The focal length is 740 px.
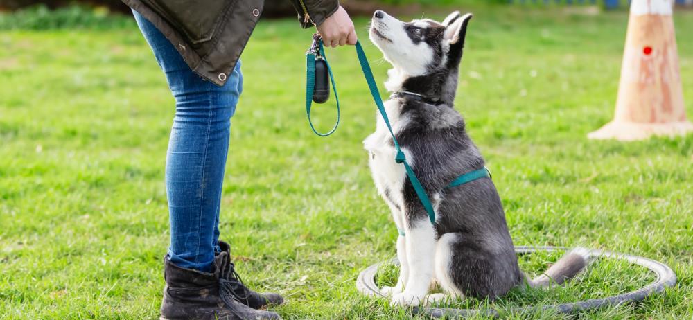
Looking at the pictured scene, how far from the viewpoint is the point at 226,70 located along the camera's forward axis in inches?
103

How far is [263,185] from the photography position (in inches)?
212

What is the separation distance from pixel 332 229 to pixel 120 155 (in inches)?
104

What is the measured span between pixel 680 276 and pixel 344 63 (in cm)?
812

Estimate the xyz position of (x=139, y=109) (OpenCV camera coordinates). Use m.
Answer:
(-2.27, -0.56, 8.12)

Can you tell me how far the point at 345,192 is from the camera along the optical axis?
513 cm

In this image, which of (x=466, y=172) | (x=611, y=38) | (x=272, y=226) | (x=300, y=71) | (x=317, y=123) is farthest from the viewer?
(x=611, y=38)

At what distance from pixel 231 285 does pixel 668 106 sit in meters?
4.61

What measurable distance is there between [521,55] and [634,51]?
569cm

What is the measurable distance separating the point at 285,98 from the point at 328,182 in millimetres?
3372

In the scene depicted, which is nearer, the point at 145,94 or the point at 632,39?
the point at 632,39

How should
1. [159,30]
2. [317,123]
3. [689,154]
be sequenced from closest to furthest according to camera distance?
[159,30]
[689,154]
[317,123]

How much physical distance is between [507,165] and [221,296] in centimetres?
317

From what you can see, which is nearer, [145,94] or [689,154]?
[689,154]

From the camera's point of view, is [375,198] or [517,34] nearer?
[375,198]

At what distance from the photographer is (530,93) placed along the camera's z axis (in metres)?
9.01

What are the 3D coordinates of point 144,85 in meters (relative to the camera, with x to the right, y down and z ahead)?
(-2.58, -0.95, 9.42)

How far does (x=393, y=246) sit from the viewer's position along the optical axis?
414cm

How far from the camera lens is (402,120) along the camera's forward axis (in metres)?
3.17

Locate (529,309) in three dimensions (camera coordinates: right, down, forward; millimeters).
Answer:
(732, 599, 2959)

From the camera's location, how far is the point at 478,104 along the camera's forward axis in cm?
841

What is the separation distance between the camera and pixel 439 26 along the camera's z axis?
3.34m

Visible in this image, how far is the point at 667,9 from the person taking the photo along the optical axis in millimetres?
6242
